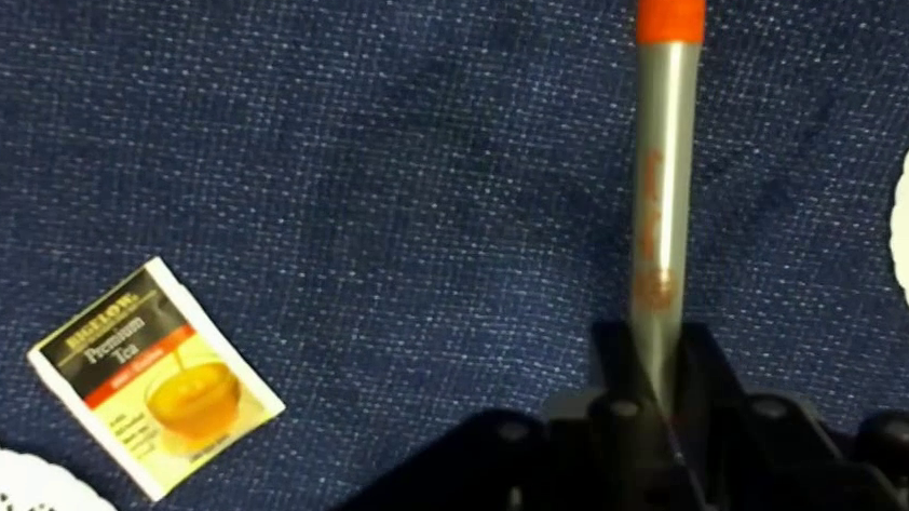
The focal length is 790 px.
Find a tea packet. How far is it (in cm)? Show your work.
Pixel: (154, 378)
Endpoints: (88, 305), (216, 455)
Size in the image = sqrt((216 - 88)**2 + (455 - 305)**2) = 197 px
True size ~ 6.2 cm
Depth = focal length * true size / size in the image = 790 * 6.2 / 197 = 24.9 cm
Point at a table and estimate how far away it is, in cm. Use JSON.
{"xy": [411, 169], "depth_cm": 23.9}
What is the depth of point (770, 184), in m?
0.241
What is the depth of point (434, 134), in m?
0.237
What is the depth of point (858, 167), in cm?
24.0
